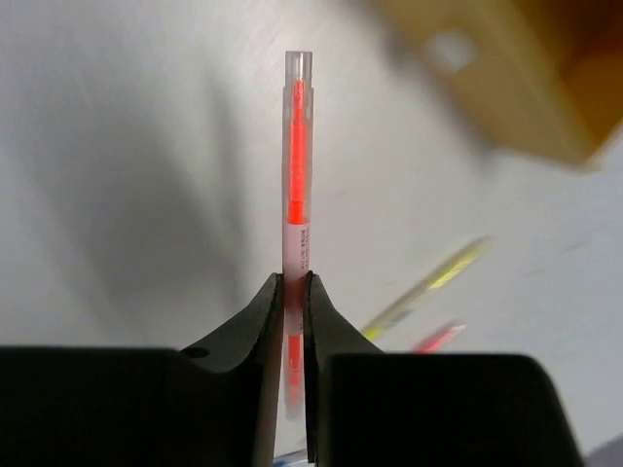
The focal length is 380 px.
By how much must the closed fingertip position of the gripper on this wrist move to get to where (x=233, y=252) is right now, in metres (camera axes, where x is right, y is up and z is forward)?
(-0.039, 0.009, 0.073)

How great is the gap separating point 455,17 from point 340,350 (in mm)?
167

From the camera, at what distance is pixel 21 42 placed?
16.4 cm

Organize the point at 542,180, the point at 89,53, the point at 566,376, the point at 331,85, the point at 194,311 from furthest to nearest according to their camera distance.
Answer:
the point at 566,376
the point at 542,180
the point at 194,311
the point at 331,85
the point at 89,53

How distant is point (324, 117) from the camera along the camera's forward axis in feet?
0.68

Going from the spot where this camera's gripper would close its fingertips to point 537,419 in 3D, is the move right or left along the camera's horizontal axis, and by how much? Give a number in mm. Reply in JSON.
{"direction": "right", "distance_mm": 24}

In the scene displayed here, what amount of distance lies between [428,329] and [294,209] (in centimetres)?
19.3

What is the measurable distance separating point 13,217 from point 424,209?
228 millimetres

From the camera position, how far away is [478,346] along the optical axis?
0.30 metres

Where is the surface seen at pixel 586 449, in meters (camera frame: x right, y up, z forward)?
(0.291, -0.223, 0.399)

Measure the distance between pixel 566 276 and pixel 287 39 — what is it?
0.882 feet

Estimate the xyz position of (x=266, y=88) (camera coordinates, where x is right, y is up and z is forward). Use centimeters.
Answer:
(-2.3, 7.7, 19.4)

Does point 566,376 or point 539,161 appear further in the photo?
point 566,376

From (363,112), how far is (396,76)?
26 mm

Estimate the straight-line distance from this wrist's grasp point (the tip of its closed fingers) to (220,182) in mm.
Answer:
85

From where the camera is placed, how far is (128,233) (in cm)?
20.4

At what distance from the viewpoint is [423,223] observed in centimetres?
24.6

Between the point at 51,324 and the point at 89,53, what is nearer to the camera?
the point at 89,53

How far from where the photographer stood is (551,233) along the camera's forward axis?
0.28m

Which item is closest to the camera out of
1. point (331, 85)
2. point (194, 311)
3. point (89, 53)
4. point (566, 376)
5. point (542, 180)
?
point (89, 53)

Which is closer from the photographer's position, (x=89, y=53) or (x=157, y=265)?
(x=89, y=53)

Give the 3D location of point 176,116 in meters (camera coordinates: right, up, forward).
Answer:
(-0.067, 0.061, 0.189)

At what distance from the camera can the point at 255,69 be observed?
7.47 inches

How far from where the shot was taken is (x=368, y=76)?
0.20 m

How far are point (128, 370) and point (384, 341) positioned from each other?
259 mm

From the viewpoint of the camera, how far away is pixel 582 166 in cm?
19.4

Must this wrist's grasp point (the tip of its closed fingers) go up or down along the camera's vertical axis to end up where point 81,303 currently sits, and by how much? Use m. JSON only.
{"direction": "down", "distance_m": 0.019}
